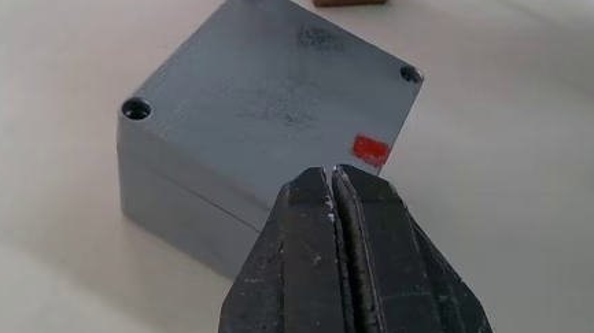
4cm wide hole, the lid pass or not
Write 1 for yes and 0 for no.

0

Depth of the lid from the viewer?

16.3cm

